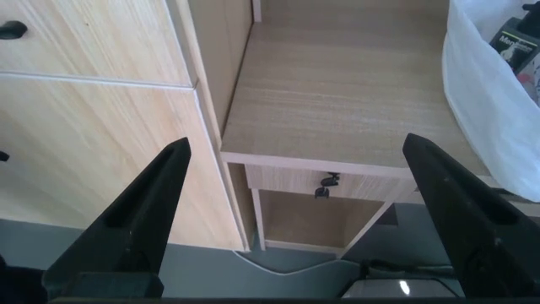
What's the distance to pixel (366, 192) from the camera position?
Approximately 19.6 inches.

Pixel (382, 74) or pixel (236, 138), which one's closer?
Pixel (236, 138).

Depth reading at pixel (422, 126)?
Approximately 17.0 inches.

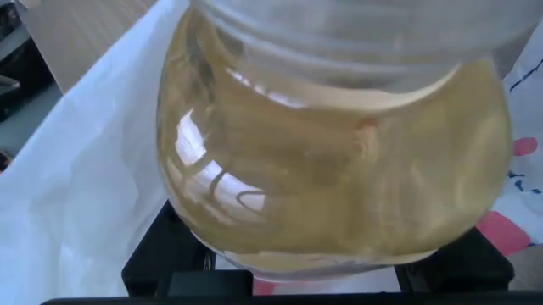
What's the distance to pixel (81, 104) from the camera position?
Approximately 5.2 inches.

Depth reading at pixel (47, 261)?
Approximately 5.0 inches.

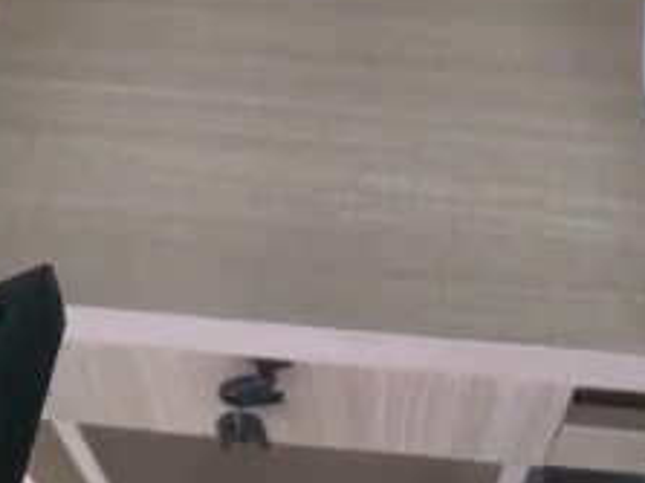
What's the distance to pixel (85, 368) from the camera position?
Approximately 18.7 inches.

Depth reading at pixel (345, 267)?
Approximately 16.4 inches.

